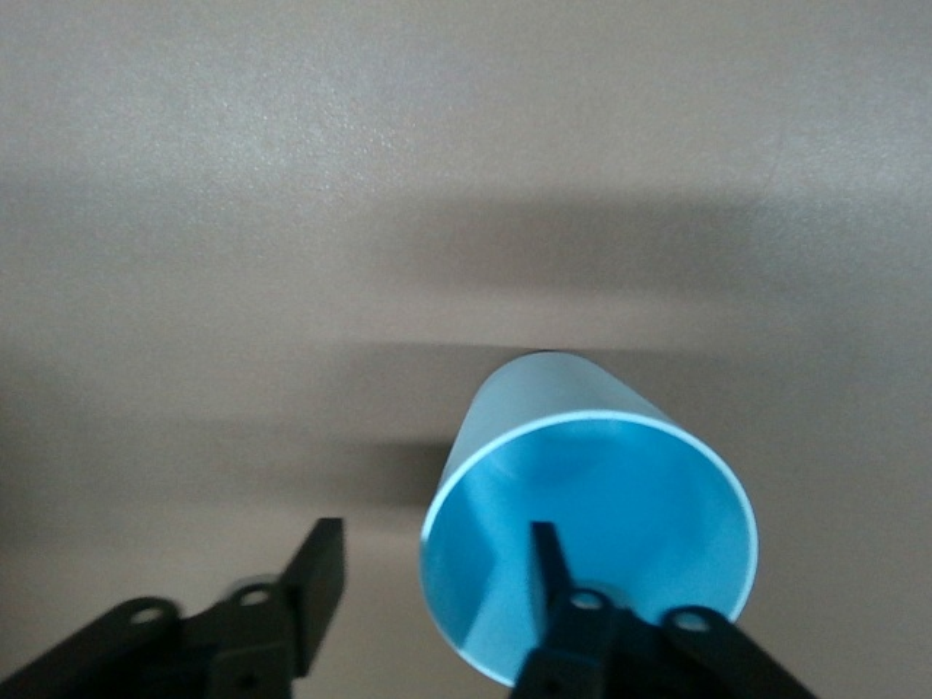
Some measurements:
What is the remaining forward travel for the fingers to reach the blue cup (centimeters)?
4.6
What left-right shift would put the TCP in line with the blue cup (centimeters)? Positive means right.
4.3
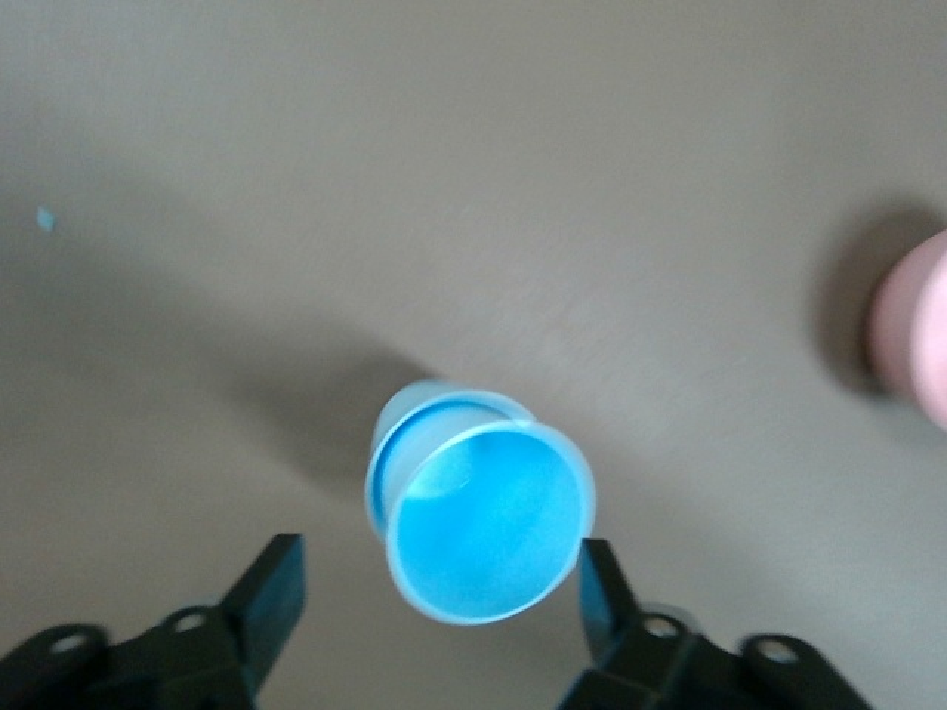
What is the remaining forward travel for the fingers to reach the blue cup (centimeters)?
11.8
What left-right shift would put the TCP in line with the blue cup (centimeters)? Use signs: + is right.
1.2
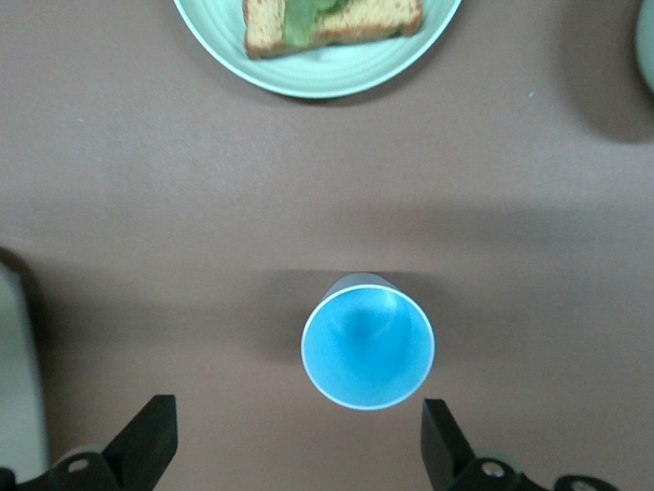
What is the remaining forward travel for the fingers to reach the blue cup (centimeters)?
15.8
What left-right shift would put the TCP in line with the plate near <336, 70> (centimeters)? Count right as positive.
1.7
